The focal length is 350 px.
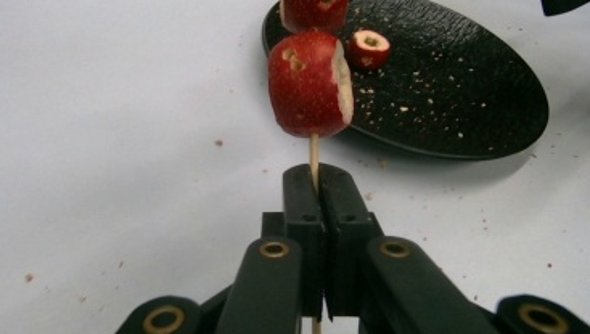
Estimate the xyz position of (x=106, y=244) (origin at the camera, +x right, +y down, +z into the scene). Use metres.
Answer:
(-0.083, 0.035, 0.149)

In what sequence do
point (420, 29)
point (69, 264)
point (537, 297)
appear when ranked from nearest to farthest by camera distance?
point (537, 297) → point (69, 264) → point (420, 29)

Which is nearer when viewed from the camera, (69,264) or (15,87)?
(69,264)

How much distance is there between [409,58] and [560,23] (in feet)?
0.846

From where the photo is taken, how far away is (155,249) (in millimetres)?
152

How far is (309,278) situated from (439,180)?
6.27 inches

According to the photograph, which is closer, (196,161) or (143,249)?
(143,249)

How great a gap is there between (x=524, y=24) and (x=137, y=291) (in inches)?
17.87

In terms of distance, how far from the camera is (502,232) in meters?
0.196

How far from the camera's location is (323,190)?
0.307 feet

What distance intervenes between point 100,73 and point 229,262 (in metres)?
0.155

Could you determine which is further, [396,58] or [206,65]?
[396,58]

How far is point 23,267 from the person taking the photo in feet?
0.448

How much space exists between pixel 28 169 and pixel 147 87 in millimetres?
83

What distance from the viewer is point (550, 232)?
7.98 inches

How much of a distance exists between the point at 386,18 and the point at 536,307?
0.298 metres

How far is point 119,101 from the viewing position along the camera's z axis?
0.206 meters

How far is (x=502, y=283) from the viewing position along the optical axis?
17.5cm

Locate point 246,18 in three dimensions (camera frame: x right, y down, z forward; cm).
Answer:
(-4.1, -12.5, 29.4)

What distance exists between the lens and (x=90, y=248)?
14.7 cm

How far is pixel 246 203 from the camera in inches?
6.97

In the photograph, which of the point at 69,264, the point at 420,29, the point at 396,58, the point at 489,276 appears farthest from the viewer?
the point at 420,29

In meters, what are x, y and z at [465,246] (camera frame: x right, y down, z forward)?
(0.089, 0.042, 0.186)
